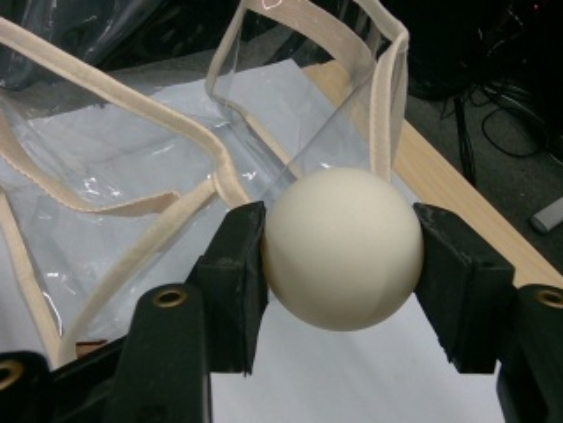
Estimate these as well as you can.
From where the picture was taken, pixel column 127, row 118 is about 40.2 cm away.
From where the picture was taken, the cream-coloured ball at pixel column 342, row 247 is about 7.6 cm away.
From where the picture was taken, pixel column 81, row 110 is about 40.2 cm away.
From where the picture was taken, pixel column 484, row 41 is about 146.7 cm away.
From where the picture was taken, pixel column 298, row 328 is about 30.8 cm away.
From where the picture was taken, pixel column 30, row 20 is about 24.2 cm away.
